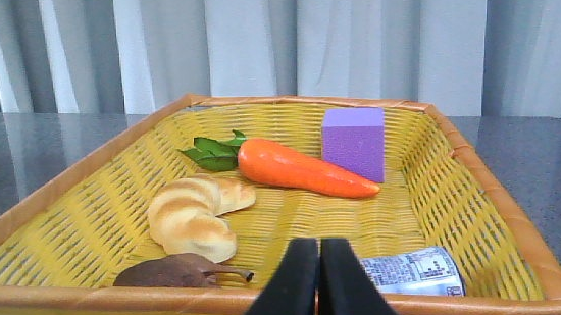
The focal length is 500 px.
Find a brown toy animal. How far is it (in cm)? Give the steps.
Pixel: (189, 270)
Edge pixels: (125, 270), (245, 270)
Span in the image = 245 − 125 = 120 px
True span ≈ 7.2 cm
Depth = focal length × true span ÷ span in the image = 500 × 7.2 ÷ 120 = 30.0 cm
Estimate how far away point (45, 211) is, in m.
0.296
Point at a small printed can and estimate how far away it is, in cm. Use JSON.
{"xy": [424, 271], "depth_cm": 26.3}
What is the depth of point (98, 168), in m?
0.359
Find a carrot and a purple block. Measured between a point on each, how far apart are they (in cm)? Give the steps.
Carrot: at (265, 161), depth ≈ 47.2 cm
Purple block: at (352, 130), depth ≈ 47.0 cm
Offset in the image plane ≈ 8.6 cm
Depth offset = 47.2 − 47.0 = 0.2 cm
Distance = √(offset in the image plane² + depth offset²) = √(8.6² + 0.2²) = 8.6 cm
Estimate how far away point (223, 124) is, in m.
0.556
